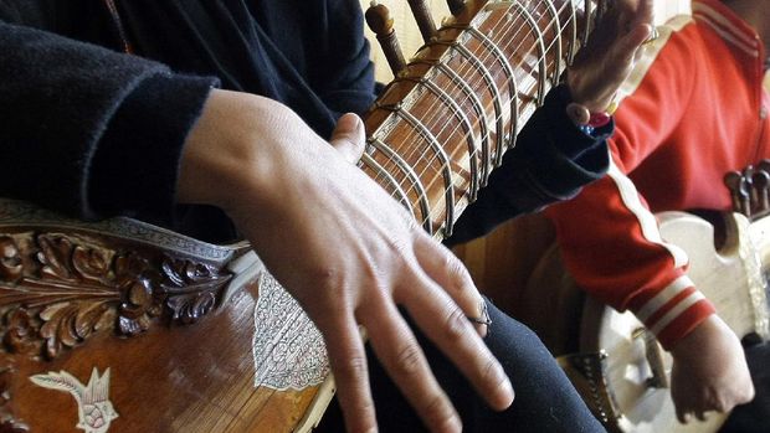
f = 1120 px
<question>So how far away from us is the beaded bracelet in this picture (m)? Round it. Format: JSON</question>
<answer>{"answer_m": 1.4}</answer>
